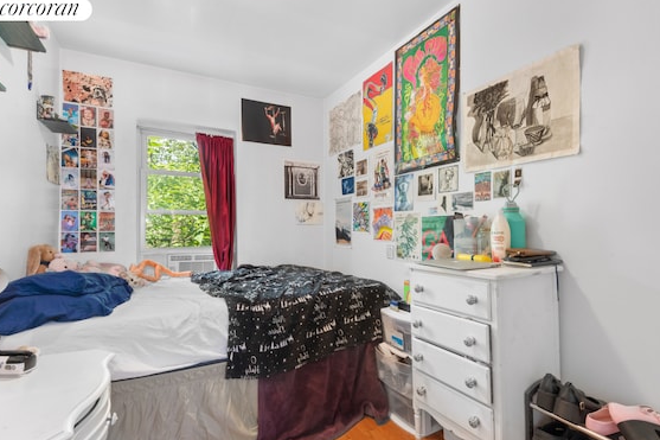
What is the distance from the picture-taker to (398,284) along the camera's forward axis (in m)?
2.58

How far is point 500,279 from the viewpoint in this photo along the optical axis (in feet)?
4.41

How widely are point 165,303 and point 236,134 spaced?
6.39ft

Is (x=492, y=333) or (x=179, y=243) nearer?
(x=492, y=333)

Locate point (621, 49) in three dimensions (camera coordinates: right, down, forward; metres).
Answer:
(1.21, -0.71, 1.35)

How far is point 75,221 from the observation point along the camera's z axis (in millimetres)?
2757

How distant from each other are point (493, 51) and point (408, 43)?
0.81 m

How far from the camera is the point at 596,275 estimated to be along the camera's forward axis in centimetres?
141

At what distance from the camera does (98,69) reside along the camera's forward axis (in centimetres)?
288

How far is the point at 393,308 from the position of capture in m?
2.26

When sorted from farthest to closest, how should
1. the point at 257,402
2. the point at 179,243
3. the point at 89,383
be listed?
the point at 179,243
the point at 257,402
the point at 89,383

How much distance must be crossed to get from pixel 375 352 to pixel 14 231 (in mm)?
2238

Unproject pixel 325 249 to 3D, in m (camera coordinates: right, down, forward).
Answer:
(-0.05, 0.33, 3.66)

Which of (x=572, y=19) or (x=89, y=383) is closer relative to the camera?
(x=89, y=383)

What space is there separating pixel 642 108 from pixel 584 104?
0.22 metres

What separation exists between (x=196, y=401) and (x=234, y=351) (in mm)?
315

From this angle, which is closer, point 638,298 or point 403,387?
point 638,298

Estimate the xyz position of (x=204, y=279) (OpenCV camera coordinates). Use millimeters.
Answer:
(-980, 468, 2627)

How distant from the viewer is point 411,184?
2466 mm

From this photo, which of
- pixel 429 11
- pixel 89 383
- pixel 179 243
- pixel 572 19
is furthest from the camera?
pixel 179 243

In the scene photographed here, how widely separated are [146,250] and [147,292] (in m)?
1.02

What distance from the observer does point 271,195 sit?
350 centimetres

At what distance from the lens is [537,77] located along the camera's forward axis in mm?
1647
